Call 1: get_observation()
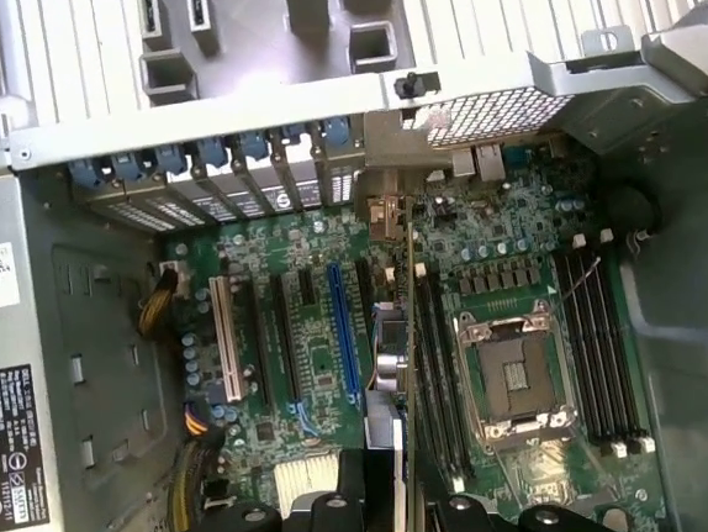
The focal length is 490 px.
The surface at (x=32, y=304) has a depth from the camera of 19.7 centimeters.
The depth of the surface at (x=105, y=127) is 20.0 centimeters.
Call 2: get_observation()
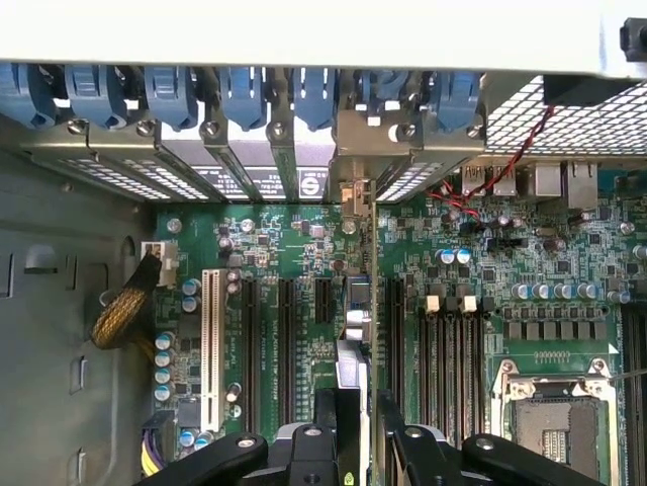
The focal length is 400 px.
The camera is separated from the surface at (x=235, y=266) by 22.9 centimeters.
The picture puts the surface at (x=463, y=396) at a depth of 22.8 centimeters.
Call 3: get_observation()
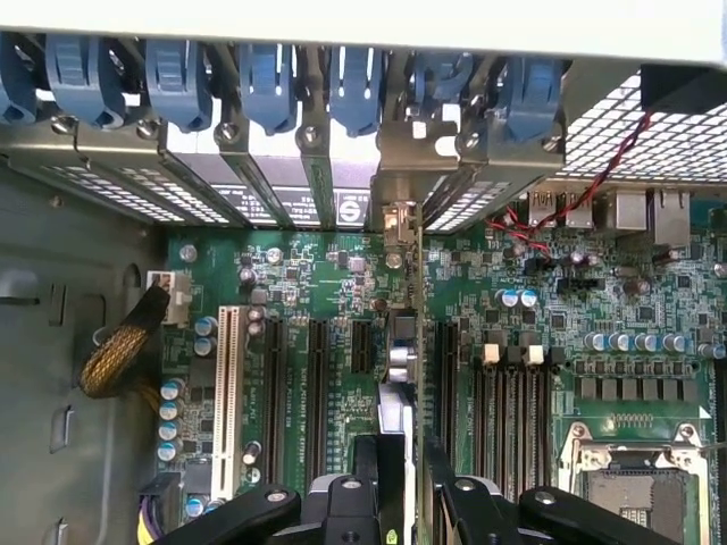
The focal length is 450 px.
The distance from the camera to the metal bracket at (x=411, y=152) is 11.4 centimeters.
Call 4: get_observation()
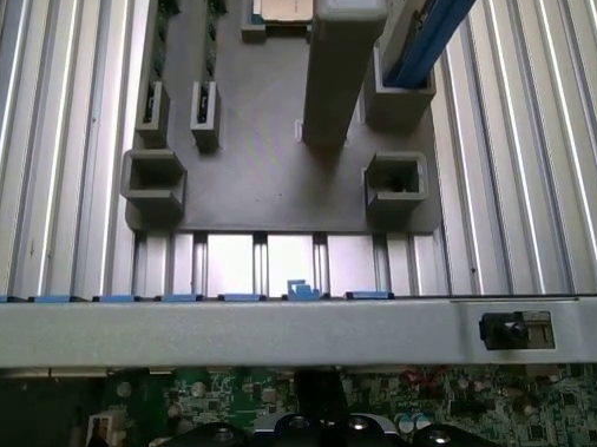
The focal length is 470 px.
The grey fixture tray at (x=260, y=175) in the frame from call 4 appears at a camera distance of 31.2 centimeters.
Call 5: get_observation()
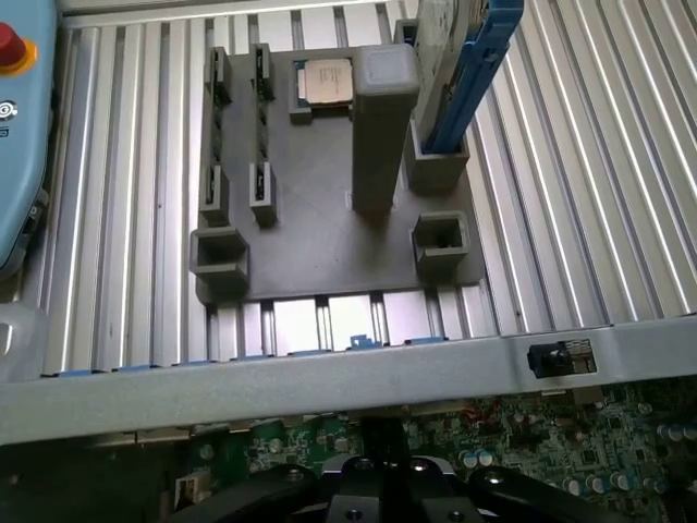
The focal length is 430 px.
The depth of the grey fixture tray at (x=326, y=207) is 32.5 centimeters.
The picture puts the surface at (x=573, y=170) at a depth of 34.4 centimeters.
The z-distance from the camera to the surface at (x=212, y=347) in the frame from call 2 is 21.6 centimeters.
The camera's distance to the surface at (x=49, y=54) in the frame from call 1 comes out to 37.9 centimeters.
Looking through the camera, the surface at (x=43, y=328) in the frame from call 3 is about 14.0 centimeters away.
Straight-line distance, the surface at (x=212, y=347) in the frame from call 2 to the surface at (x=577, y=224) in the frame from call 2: 22.4 centimeters.
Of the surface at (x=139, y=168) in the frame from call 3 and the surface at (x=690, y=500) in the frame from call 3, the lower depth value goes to the surface at (x=139, y=168) in the frame from call 3.
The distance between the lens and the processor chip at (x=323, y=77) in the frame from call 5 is 34.6 centimeters.
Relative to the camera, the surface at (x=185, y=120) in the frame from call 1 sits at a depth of 20.1 centimeters.
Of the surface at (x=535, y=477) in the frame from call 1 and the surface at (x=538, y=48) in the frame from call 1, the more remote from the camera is the surface at (x=538, y=48) in the frame from call 1.
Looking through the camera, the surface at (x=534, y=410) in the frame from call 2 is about 22.9 centimeters away.
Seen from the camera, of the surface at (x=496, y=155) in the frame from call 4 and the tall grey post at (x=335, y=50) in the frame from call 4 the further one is the surface at (x=496, y=155) in the frame from call 4.
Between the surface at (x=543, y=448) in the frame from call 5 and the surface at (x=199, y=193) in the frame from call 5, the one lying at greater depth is the surface at (x=199, y=193) in the frame from call 5.
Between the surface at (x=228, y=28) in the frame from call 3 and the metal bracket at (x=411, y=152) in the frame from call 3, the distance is 5.6 centimeters.
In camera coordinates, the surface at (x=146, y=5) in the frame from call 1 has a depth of 35.2 centimeters.
